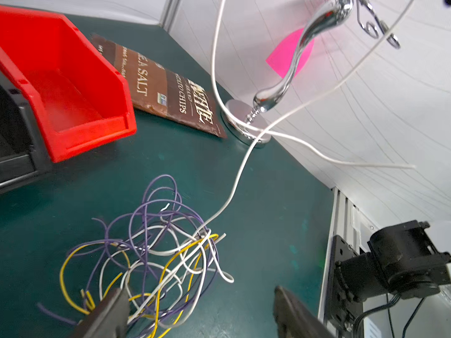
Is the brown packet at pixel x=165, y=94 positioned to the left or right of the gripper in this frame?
left
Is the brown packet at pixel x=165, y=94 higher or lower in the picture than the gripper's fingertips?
higher
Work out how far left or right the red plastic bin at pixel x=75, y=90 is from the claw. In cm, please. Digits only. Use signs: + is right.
-19.5
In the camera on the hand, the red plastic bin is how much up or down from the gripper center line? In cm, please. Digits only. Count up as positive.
5.8
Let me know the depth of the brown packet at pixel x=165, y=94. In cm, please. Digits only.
40.9
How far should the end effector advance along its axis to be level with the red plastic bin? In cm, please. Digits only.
29.2
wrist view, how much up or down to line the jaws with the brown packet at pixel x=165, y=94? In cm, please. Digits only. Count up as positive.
4.4
